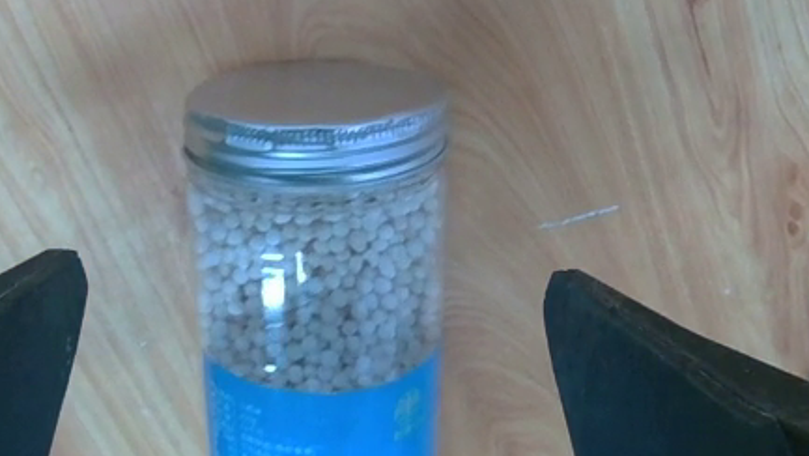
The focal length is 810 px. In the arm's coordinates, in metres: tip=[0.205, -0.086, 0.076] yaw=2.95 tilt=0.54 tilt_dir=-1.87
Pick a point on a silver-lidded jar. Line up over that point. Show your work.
Silver-lidded jar: at (312, 133)
Going straight down, the gripper lands at: (306, 254)
Gap right in the image ~ 0.001 m
Gap up in the image ~ 0.026 m
Image right, in the arm's axes = (cos(yaw), sin(yaw)) = (cos(2.95), sin(2.95)) = (-0.982, 0.190)
Image up, in the arm's axes = (-sin(yaw), cos(yaw)) = (-0.190, -0.982)
Move = gap right * image right + gap up * image up = 0.001 * (-0.982, 0.190) + 0.026 * (-0.190, -0.982) = (-0.006, -0.025) m
Goal = tip + move = (0.205, -0.086) + (-0.006, -0.025) = (0.199, -0.111) m
Distance to move = sqrt((-0.006)**2 + (-0.025)**2) = 0.026 m
Lined up before the move (within 0.02 m)? 0.026 >= 0.02, so no
